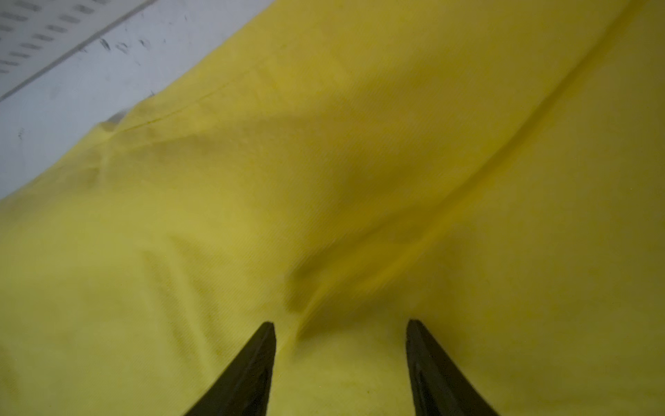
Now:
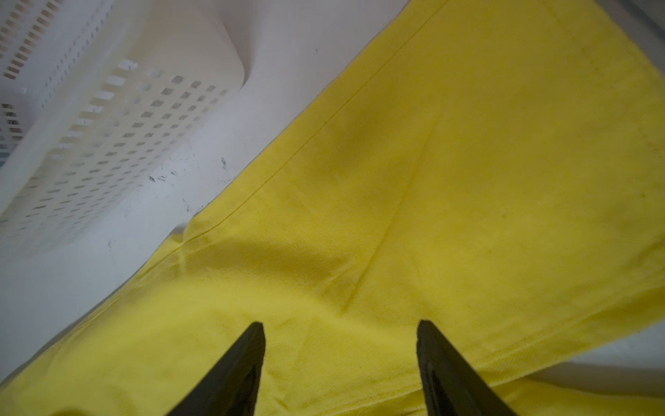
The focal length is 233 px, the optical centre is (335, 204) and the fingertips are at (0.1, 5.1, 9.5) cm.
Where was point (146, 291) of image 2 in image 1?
[39, 203]
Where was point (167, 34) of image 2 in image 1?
out of view
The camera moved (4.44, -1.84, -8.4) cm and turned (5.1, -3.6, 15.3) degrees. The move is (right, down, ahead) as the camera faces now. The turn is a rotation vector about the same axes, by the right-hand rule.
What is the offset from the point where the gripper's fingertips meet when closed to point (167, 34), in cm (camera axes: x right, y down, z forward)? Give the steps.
In image 1: out of view, so can't triangulate
Estimated depth ≈ 11.0 cm
Right of the camera ≈ -8.0 cm
Down from the camera ≈ -7.5 cm
Offset = (right, down, depth) − fingertips = (-8.0, -7.5, 11.0) − (0.1, 5.1, 9.5) = (-8.1, -12.6, 1.5) cm
Would the fingertips close on that exact spot? no
